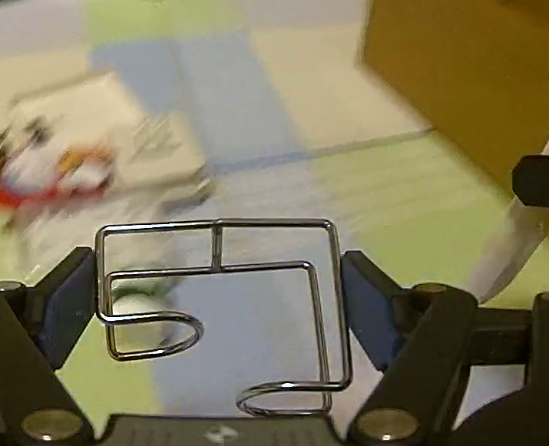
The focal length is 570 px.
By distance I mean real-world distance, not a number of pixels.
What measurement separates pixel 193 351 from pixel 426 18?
292mm

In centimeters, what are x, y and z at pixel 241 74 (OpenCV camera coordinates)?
(-2.7, -12.4, 47.1)

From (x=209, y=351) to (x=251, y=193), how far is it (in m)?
0.123

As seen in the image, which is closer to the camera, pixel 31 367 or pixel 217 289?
pixel 31 367

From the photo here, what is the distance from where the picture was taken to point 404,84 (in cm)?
45.7

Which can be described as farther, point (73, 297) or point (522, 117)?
point (522, 117)

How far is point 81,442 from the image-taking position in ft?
0.204

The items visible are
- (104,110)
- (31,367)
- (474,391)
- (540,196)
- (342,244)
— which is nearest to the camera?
(31,367)

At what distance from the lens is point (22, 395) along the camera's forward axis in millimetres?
68

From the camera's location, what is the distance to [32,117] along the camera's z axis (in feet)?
1.301

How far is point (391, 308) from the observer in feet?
0.380

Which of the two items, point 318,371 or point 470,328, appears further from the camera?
point 318,371

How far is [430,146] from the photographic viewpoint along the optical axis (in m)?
0.436

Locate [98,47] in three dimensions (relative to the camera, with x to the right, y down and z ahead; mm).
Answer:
(-156, -154, 474)

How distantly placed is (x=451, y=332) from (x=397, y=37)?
0.396m

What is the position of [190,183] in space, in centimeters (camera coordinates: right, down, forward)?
(-5.2, -2.4, 35.6)

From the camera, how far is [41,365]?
0.248 feet

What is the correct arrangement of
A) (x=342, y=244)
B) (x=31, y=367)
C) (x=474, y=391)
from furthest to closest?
1. (x=342, y=244)
2. (x=474, y=391)
3. (x=31, y=367)

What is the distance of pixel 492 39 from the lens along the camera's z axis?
1.170 ft

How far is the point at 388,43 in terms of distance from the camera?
45.5 centimetres

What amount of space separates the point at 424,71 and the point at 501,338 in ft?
1.219

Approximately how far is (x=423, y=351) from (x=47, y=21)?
51.6cm

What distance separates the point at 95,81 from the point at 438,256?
29.2 centimetres
